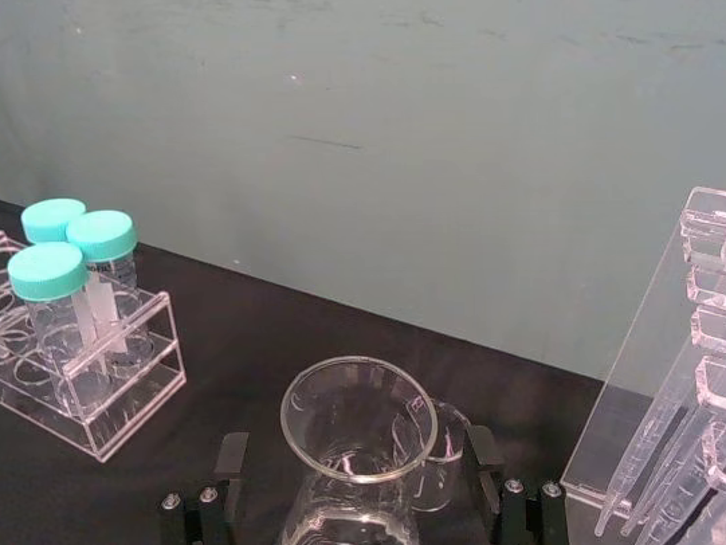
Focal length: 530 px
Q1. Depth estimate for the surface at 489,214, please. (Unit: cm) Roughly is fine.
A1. About 75 centimetres.

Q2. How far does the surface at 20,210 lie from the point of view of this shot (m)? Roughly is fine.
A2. It's roughly 0.53 metres from the lens.

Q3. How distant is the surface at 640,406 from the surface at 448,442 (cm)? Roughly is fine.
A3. approx 10 centimetres

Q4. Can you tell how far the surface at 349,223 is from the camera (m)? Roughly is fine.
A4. About 0.85 metres.

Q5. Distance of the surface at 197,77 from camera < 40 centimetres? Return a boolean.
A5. False

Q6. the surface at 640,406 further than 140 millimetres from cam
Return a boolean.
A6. True

